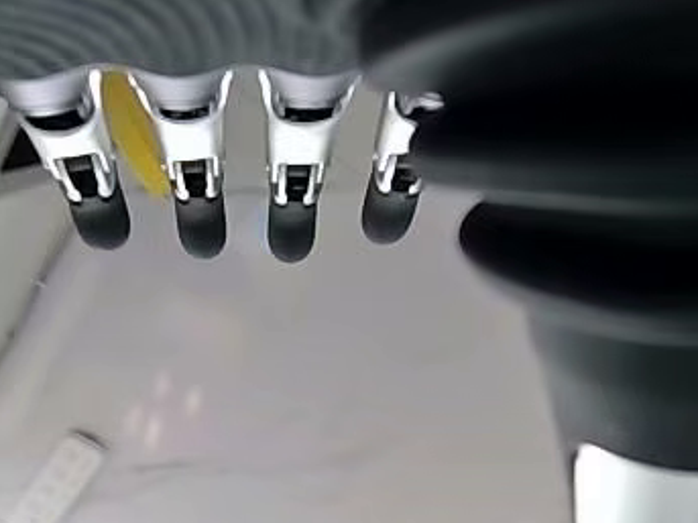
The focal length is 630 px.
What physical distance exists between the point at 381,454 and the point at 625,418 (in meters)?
0.86

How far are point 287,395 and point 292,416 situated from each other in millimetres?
32

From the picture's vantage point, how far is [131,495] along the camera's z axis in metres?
0.86

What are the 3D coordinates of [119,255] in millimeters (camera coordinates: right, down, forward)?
(-290, -9, 798)

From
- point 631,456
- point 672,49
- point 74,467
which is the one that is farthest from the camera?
point 74,467

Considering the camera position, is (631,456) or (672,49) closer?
(672,49)

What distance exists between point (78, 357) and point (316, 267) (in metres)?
0.34

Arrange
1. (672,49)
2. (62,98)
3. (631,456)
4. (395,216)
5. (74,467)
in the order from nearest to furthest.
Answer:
(672,49)
(631,456)
(62,98)
(395,216)
(74,467)

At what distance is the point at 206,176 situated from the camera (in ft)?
0.57

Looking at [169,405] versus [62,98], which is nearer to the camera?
[62,98]

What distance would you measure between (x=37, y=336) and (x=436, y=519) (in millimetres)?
633

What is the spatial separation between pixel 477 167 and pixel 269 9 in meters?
0.03

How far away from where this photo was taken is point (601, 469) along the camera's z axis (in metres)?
0.08

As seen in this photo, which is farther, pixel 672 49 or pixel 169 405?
pixel 169 405

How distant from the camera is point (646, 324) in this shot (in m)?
0.07

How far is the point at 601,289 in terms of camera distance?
2.60 inches

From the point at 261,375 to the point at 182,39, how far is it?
31.50 inches

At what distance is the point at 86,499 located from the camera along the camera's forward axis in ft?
2.81

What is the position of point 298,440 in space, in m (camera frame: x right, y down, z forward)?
(-0.071, 0.252, 0.873)

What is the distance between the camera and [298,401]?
86.3 centimetres

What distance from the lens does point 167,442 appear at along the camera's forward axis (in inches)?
33.67

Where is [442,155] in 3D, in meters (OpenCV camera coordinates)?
(0.009, -0.010, 0.068)

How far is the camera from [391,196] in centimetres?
17.9
